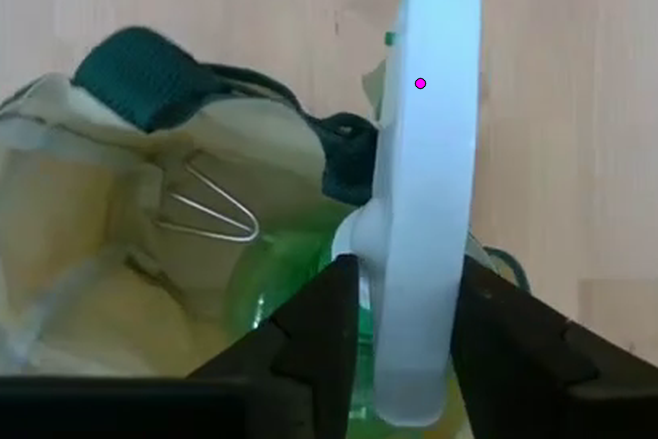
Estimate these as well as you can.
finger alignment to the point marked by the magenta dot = 0.2 centimeters right and 4.1 centimeters up
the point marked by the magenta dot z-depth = 9.0 centimeters
